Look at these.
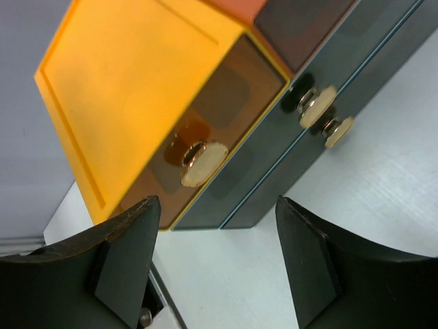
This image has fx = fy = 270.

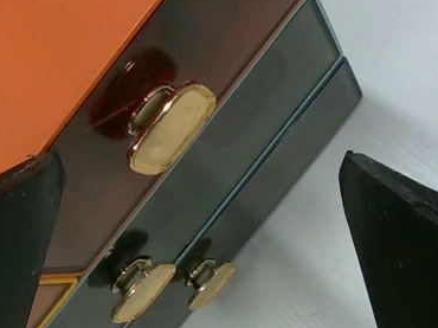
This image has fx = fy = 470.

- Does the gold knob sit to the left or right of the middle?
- left
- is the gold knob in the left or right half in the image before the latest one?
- right
